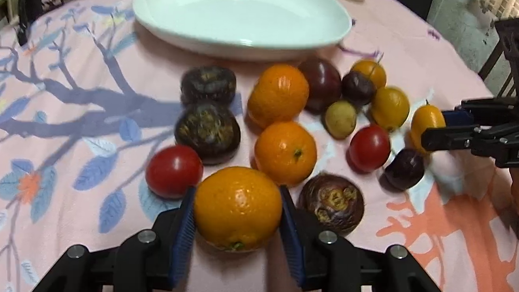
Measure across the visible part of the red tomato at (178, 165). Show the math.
Actual size ~ 3.3 cm
Edges: (151, 191), (195, 151)
Size in the image = sqrt((195 - 151)**2 + (191 - 151)**2) = 59 px
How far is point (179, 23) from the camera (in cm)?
25.1
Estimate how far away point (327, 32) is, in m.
0.251
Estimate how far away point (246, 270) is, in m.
0.111
